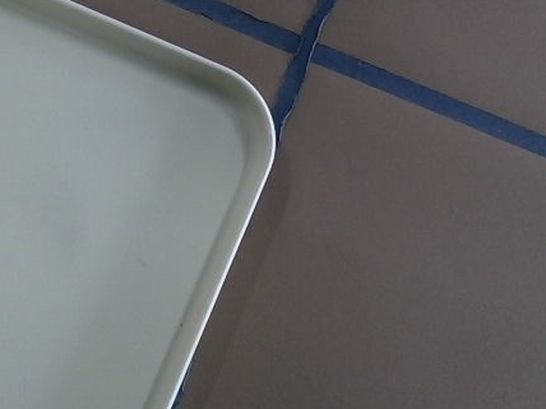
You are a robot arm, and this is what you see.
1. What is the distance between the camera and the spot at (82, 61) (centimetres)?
26.1 centimetres
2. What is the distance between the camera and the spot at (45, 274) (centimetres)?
25.4 centimetres
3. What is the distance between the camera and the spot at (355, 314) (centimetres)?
26.6 centimetres
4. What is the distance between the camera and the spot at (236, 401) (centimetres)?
25.9 centimetres
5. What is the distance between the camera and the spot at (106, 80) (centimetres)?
26.1 centimetres
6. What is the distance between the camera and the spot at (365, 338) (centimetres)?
26.6 centimetres
